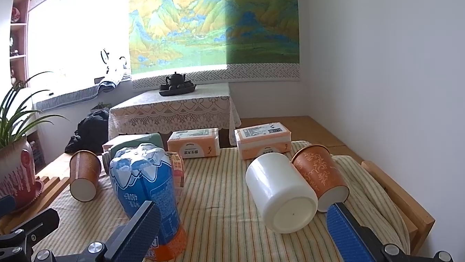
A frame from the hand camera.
If a sheet slid horizontally across the camera's lens and covered the white cup at [286, 202] before the orange cup at [85, 166], which side did it come in from, left or right? right
A vertical line starts at the photo's centre and slides sideways. To cross the orange cup at [85, 166] before reaching a side edge, which way should it slide, left or right? left
